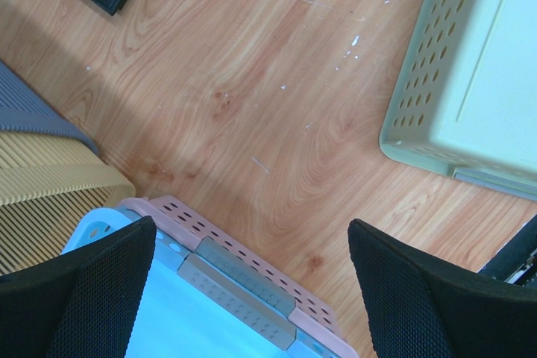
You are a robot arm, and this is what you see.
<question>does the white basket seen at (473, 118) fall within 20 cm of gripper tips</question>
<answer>yes</answer>
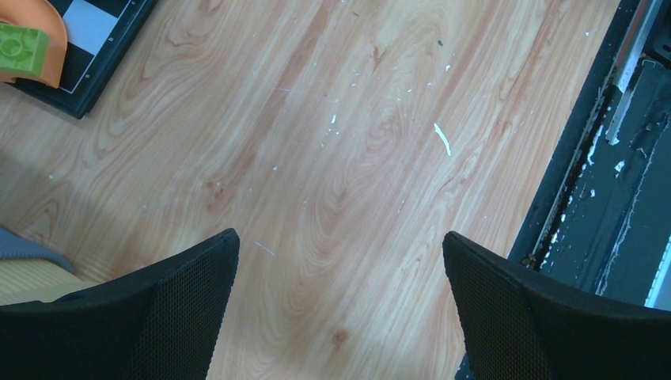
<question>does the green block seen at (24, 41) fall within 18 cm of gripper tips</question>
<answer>no</answer>
